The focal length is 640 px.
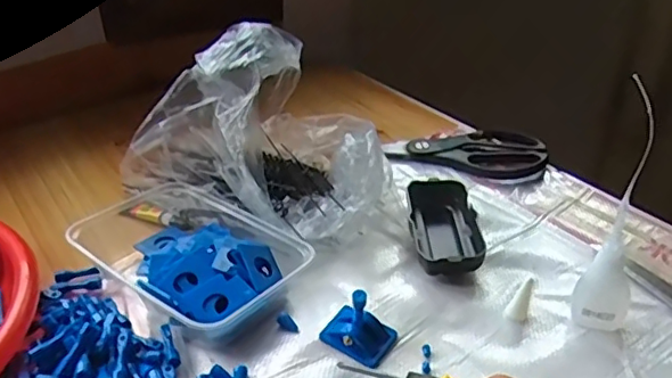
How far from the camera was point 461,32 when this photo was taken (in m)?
1.46

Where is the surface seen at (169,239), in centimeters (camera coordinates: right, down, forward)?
(-13.7, 4.2, 52.3)

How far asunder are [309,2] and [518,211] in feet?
1.72

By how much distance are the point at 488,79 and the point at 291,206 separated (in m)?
1.08

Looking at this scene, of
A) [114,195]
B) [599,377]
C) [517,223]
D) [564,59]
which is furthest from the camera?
[564,59]

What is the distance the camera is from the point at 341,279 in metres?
0.50

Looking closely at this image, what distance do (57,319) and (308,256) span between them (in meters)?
0.18

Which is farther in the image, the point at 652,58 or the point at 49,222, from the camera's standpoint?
the point at 652,58

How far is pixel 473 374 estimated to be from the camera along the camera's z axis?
1.346ft

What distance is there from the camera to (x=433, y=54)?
4.965ft

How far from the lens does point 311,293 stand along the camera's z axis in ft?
1.60

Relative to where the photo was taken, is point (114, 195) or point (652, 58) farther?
point (652, 58)

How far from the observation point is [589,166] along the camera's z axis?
1548 millimetres

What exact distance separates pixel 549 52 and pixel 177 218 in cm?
112.6

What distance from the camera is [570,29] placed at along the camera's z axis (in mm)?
1408

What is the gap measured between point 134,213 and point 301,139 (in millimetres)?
174

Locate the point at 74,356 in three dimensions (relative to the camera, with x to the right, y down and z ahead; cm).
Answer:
(-16.5, 10.6, 40.3)

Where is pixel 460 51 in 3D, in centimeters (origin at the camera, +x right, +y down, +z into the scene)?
(29.1, -32.1, 149.1)

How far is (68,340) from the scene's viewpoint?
0.42 meters

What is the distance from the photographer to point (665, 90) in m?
1.58

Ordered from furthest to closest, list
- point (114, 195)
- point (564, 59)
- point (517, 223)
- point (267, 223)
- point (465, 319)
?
1. point (564, 59)
2. point (114, 195)
3. point (517, 223)
4. point (267, 223)
5. point (465, 319)

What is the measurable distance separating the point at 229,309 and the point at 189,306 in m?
0.03

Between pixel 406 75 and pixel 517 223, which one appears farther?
pixel 406 75
